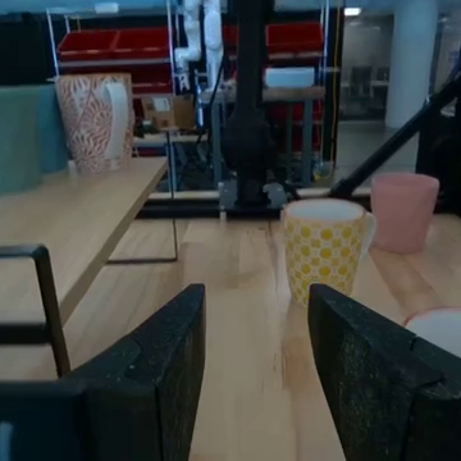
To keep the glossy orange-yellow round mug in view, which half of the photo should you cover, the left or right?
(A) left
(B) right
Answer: A
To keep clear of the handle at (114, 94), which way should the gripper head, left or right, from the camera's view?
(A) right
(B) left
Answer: A
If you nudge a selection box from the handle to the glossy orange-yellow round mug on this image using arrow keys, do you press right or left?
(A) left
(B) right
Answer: B
